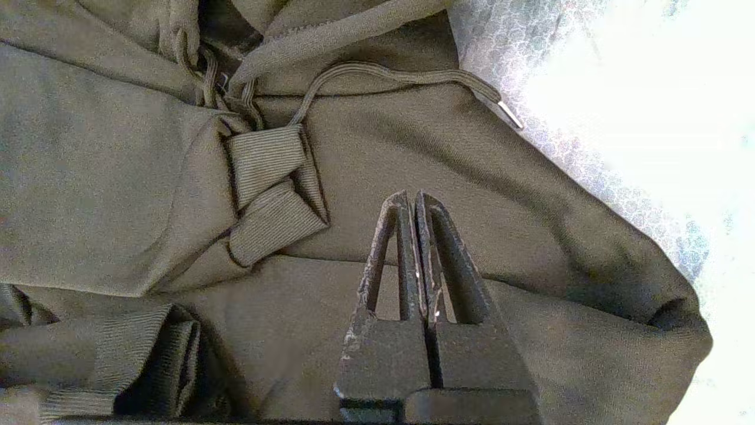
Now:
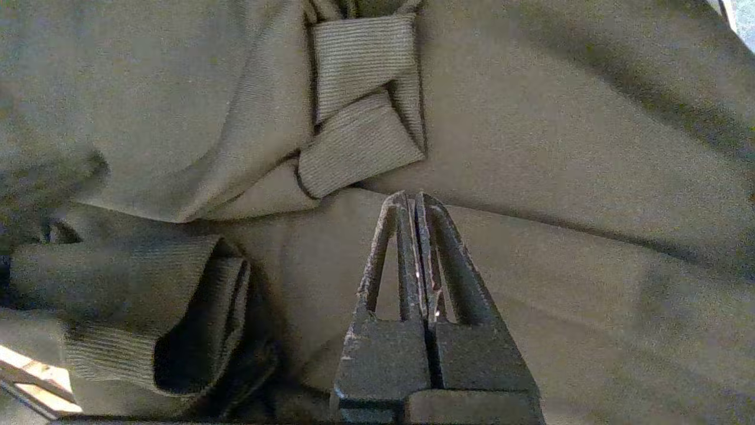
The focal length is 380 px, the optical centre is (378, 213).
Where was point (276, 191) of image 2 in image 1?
[214, 263]
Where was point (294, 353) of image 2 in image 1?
[245, 402]
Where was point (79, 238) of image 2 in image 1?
[54, 319]
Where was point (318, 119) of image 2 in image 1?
[239, 206]
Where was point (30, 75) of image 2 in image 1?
[13, 185]
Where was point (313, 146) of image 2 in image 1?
[239, 226]
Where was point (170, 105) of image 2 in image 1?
[128, 201]
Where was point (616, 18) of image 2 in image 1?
[434, 121]
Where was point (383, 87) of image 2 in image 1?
[288, 177]
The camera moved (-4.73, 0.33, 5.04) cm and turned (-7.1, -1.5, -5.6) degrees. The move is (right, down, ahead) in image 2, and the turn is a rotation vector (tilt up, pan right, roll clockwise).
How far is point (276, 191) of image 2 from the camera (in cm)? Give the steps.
In image 1: (214, 263)
Lens distortion: small
Without the rotation = (214, 263) rotated by (7.1, 1.5, 5.6) degrees = (225, 200)
Shift in x = 225 - 276 = -51 px
Pixels from centre = 225 - 378 = -153 px
Depth = (focal length * move right - pixels from centre * move ahead) / shift = (380 * (-4.73) - (-153) * 5.04) / (-51) = (-1797.4 - (-771.12)) / (-51) = -1026.28 / (-51) = 20.1 cm
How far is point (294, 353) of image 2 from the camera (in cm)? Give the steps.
In image 1: (245, 402)
Lens distortion: small
Without the rotation = (245, 402) rotated by (7.1, 1.5, 5.6) degrees = (248, 333)
Shift in x = 248 - 294 = -46 px
Pixels from centre = 248 - 378 = -130 px
Depth = (focal length * move right - pixels from centre * move ahead) / shift = (380 * (-4.73) - (-130) * 5.04) / (-46) = (-1797.4 - (-655.2)) / (-46) = -1142.2 / (-46) = 24.8 cm
